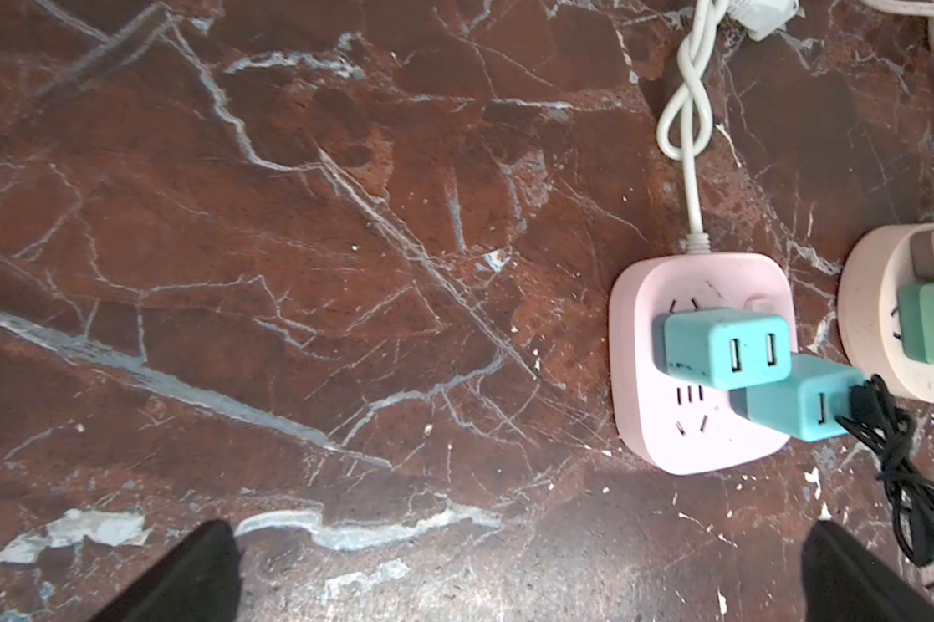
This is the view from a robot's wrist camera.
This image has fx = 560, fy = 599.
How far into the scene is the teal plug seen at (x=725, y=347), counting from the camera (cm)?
22.5 cm
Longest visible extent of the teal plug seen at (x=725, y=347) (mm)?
52 mm
